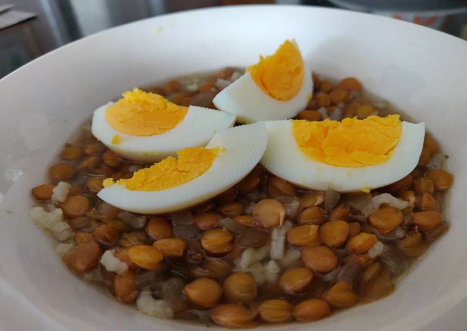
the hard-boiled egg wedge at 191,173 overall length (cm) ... 4
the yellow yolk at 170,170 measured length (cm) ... 3
